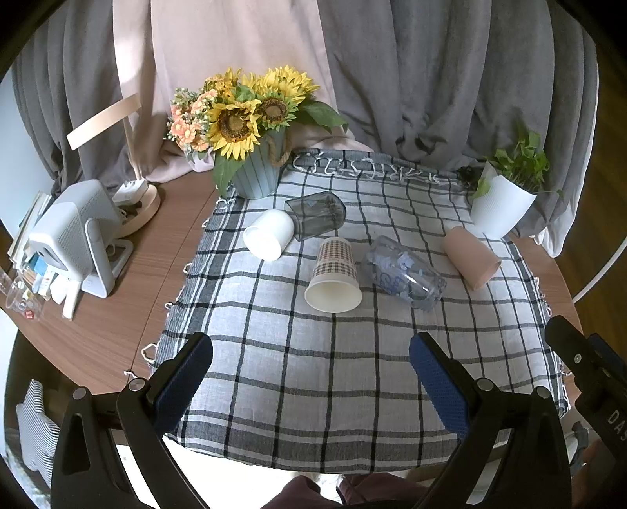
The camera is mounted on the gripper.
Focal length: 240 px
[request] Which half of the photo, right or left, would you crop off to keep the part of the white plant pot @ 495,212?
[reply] left
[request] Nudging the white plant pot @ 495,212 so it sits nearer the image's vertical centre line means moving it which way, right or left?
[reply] left
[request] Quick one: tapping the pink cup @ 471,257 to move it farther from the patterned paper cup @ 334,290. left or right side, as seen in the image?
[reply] left
